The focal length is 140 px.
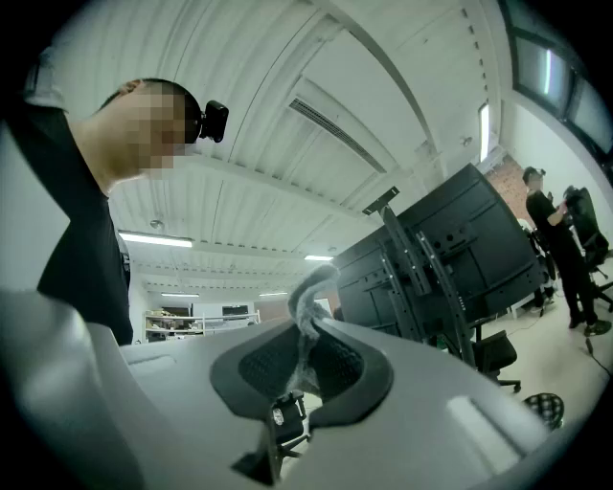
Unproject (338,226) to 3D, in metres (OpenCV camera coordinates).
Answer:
(0.663, -0.442, 3.041)

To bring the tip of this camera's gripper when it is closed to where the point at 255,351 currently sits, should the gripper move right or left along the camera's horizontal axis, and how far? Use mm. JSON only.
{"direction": "left", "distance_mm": 19}

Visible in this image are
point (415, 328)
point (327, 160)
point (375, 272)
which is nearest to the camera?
point (415, 328)

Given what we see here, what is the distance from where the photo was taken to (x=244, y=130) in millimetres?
1157

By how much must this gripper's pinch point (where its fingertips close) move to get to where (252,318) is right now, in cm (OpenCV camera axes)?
(-215.9, 274.9, 506.3)

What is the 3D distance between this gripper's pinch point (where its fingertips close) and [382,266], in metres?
0.781

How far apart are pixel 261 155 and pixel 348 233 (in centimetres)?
259.8

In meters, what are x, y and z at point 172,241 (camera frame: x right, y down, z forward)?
(-1.900, -0.076, 1.614)

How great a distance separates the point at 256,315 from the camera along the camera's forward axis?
5.117 m

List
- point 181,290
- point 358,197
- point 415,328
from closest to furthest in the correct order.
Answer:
point 415,328
point 358,197
point 181,290

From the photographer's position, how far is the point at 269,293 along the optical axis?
5567 millimetres

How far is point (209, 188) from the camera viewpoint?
5.234 ft

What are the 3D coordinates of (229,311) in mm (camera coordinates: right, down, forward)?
(-2973, 2460, 4872)

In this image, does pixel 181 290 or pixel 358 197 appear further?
pixel 181 290

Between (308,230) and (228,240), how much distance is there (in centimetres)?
163.1

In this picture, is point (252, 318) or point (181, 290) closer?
point (181, 290)

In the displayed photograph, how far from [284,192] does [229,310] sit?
16.932 feet

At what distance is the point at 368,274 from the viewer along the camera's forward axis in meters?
0.822

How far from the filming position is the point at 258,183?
5.125ft

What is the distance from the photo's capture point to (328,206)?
221.5 cm

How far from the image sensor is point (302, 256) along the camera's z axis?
388.1cm

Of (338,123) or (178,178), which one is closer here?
(338,123)

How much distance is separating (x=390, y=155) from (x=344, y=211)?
1205 millimetres

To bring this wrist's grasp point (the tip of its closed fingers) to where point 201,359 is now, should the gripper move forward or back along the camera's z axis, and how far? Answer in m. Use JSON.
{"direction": "back", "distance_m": 0.063}

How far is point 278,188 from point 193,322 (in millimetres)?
5250

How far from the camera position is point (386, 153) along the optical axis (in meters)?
1.377

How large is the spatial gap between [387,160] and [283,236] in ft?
7.435
